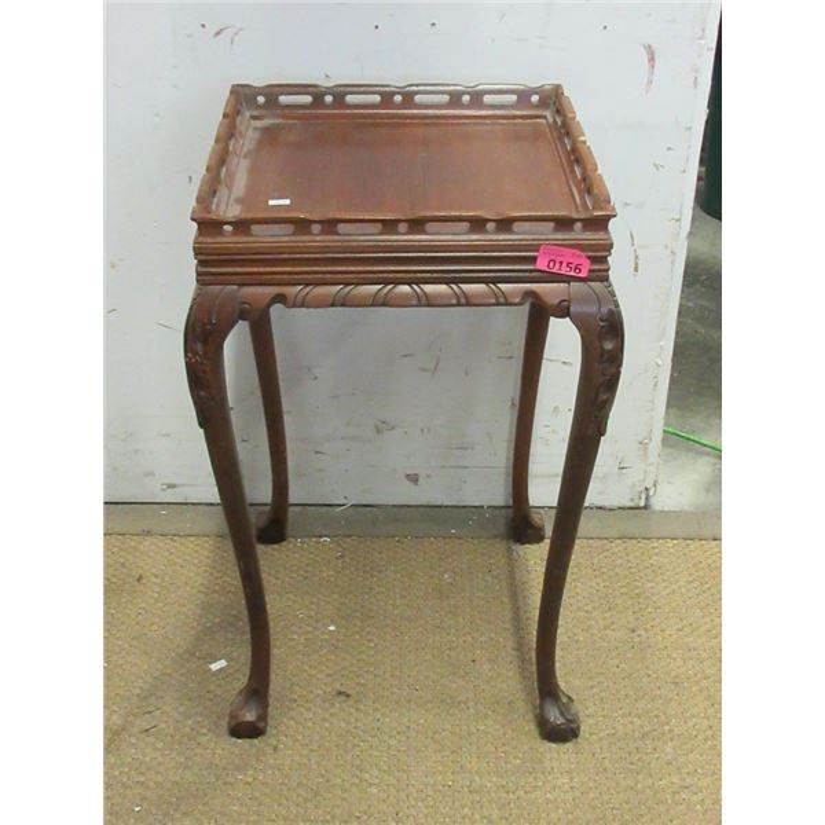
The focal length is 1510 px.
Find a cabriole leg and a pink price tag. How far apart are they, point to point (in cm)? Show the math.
Cabriole leg: at (574, 486), depth ≈ 153.5 cm
Pink price tag: at (563, 261), depth ≈ 141.4 cm
Offset in the image plane ≈ 21.8 cm
Depth offset = 153.5 - 141.4 = 12.1 cm
Straight-line distance = sqrt(offset in the image plane^2 + depth offset^2) = sqrt(21.8^2 + 12.1^2) = 24.9 cm
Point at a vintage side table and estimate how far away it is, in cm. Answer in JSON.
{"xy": [399, 250], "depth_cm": 140.8}
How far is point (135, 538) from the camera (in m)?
1.97
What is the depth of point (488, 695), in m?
1.73
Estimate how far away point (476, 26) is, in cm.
170.1
